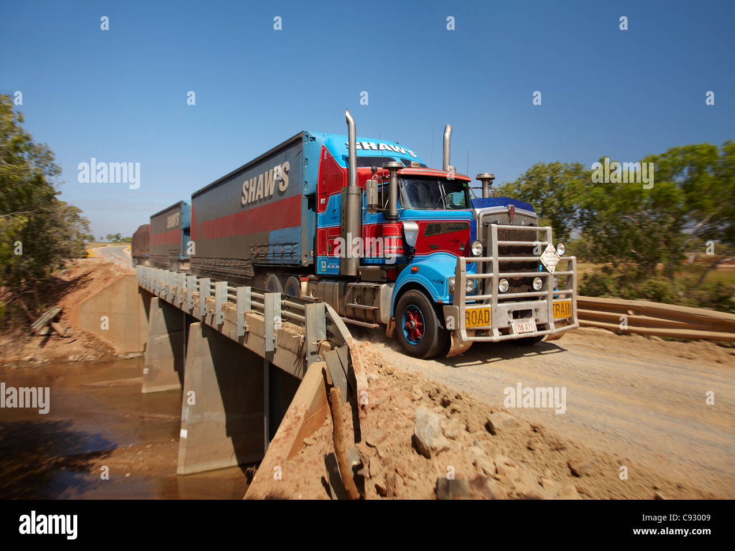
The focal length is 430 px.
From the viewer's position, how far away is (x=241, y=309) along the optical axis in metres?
8.87

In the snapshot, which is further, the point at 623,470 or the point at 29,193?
the point at 29,193

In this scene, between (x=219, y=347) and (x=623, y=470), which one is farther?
(x=219, y=347)

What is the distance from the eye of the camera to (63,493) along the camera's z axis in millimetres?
11320

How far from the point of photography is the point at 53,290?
93.5 feet

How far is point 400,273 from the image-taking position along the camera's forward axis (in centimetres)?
746

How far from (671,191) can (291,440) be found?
9896 millimetres

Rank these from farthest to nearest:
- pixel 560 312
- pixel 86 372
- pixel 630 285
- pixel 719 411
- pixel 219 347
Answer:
pixel 86 372 → pixel 219 347 → pixel 630 285 → pixel 560 312 → pixel 719 411

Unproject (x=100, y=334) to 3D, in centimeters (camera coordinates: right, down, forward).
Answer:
(-1665, 365, 2702)

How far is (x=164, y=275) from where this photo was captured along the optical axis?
18.4 metres

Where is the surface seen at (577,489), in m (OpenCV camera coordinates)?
(1.65, 1.69, 3.44)

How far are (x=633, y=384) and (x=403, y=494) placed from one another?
397 cm

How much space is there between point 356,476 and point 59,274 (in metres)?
32.7

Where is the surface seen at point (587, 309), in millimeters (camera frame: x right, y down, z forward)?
(4656, 724, 9224)

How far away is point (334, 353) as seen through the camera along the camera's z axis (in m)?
5.20

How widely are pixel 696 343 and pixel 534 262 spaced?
320cm

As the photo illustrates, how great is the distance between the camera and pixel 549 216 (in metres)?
12.9

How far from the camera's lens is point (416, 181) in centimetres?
787

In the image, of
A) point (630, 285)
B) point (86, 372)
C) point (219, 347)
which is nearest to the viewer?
point (630, 285)

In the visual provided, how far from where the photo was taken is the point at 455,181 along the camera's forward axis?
8362mm

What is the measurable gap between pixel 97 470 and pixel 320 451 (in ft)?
38.9

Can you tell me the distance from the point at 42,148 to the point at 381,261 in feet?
72.6
